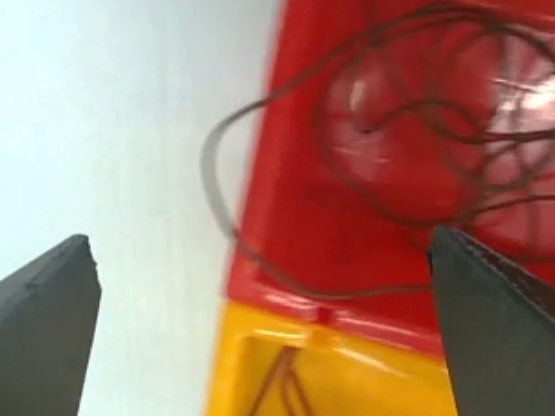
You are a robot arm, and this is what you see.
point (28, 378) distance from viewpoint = 4.1 in
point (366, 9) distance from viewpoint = 10.5 in
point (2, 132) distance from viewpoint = 12.9 in
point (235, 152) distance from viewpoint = 12.1 in
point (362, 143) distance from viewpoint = 11.4 in
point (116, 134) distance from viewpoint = 12.5 in
